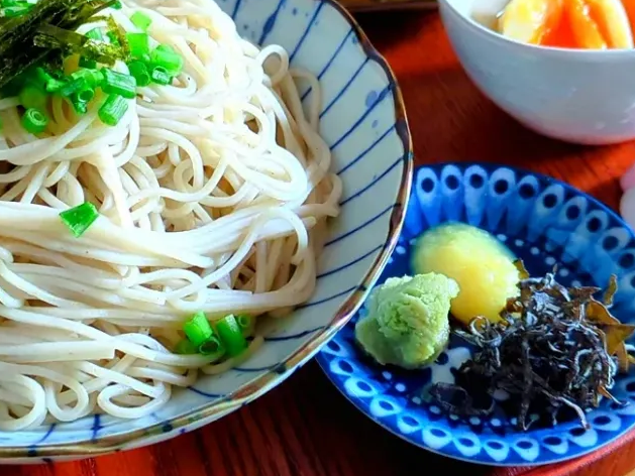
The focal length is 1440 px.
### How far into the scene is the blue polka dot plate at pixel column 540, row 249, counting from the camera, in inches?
About 17.8 inches

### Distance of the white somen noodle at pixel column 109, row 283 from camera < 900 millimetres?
Yes

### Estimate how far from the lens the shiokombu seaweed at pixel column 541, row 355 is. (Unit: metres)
About 0.401 metres

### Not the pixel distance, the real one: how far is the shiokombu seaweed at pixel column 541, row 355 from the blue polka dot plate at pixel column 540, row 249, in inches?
About 2.3 inches

